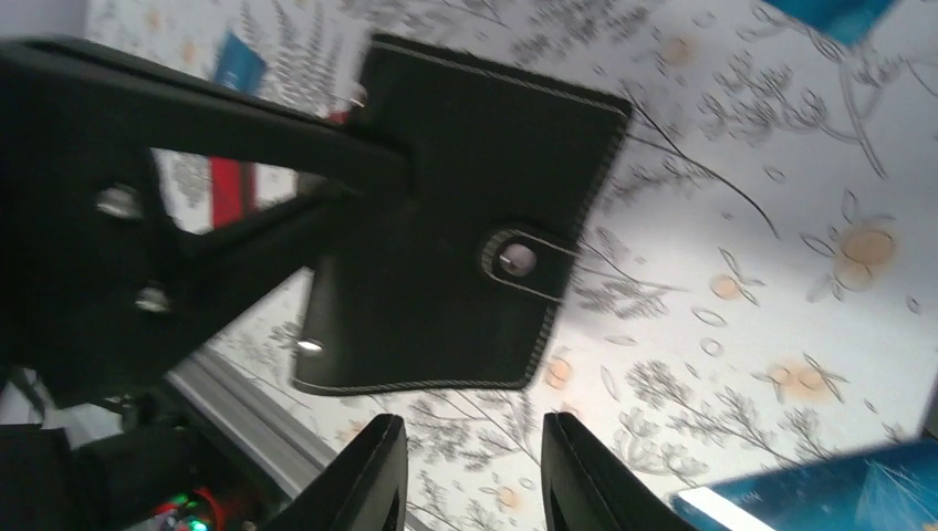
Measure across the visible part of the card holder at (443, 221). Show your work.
Physical size ~ 10.1 cm
Opposite edges: (424, 389), (502, 65)
Size in pixels = sqrt((502 - 424)**2 + (389 - 65)**2) = 333 px
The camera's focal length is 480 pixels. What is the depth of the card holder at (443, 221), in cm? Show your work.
Distance = focal length * physical size / size in pixels = 480 * 10.1 / 333 = 14.6 cm
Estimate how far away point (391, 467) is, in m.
0.082
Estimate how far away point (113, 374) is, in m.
0.096
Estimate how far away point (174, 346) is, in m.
0.103
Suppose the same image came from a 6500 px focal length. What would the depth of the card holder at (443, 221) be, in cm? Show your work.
Distance = focal length * physical size / size in pixels = 6500 * 10.1 / 333 = 197.1 cm
